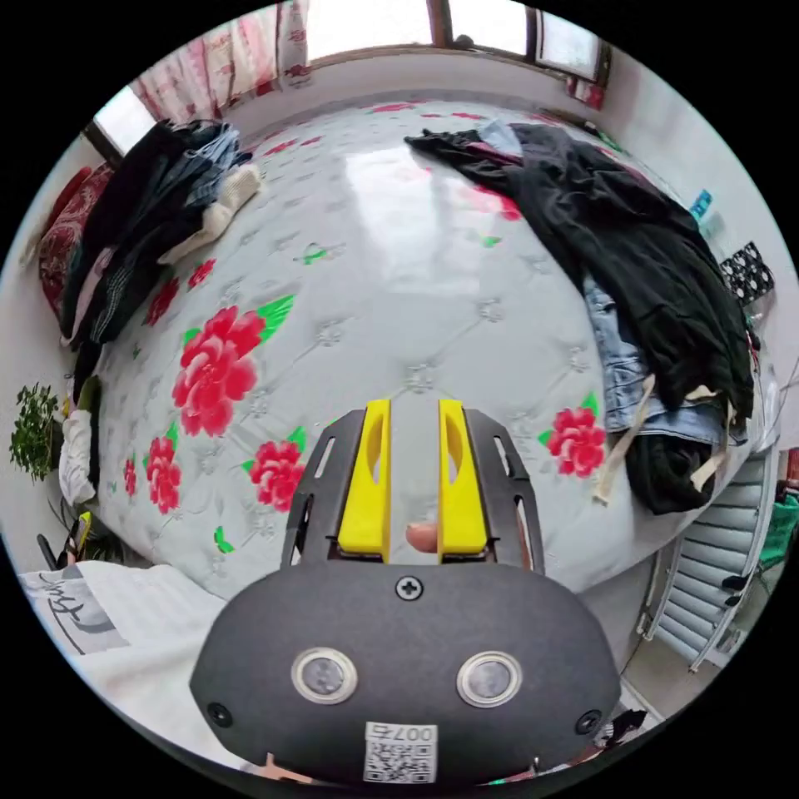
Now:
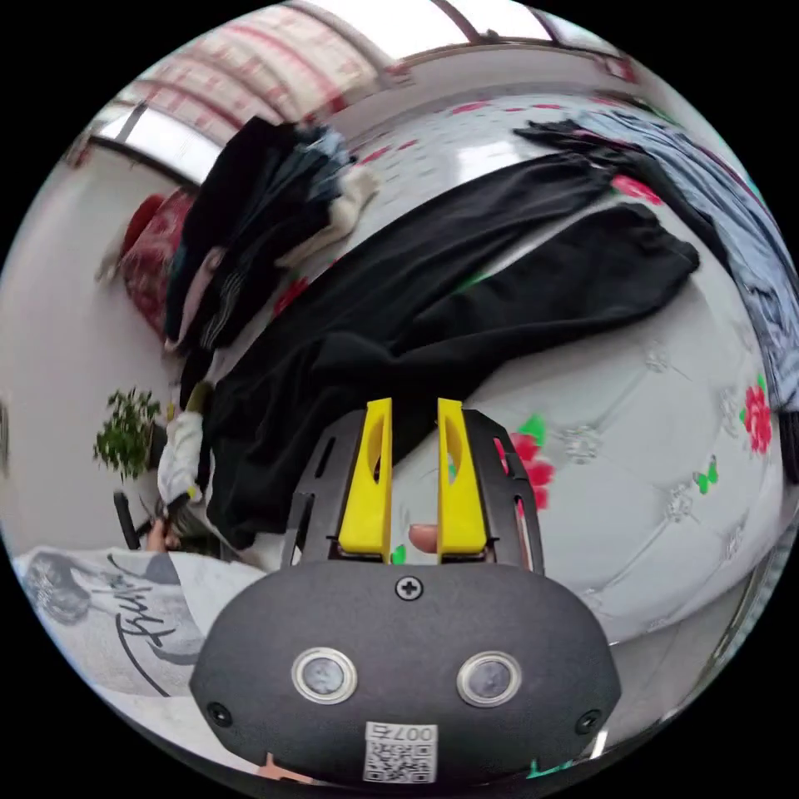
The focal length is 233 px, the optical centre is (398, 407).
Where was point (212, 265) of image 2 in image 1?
[102, 264]
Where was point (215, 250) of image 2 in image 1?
[106, 250]
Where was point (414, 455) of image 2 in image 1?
[221, 454]
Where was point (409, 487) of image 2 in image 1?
[218, 479]
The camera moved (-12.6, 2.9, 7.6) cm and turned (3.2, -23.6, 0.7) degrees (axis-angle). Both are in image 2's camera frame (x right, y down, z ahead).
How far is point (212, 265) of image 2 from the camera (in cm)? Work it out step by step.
Match in image 1: (102, 264)
Lens distortion: too large to triangulate
Depth by eye ≈ 38.4 cm
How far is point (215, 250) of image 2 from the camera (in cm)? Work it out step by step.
Match in image 1: (106, 250)
Lens distortion: too large to triangulate
Depth by eye ≈ 37.2 cm
